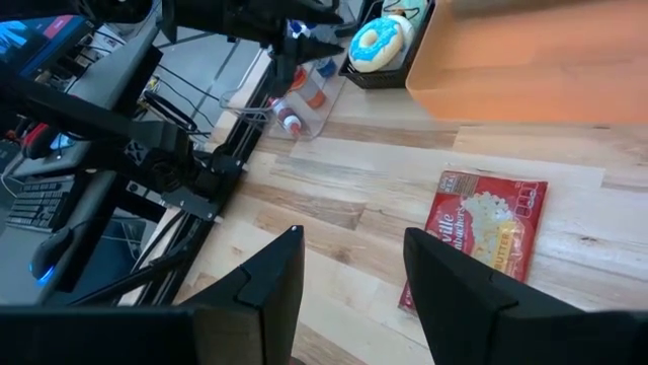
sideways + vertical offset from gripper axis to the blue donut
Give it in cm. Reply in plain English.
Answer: Correction is 5.7 cm right and 6.7 cm up.
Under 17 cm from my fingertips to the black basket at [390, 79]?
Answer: no
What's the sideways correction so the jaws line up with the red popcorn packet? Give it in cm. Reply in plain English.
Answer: It comes to 15.7 cm right.
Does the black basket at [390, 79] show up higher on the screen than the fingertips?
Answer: Yes.
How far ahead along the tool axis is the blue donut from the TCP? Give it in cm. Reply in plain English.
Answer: Estimated 40.8 cm.
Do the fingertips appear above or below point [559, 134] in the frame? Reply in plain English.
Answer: The fingertips appear below point [559, 134] in the frame.
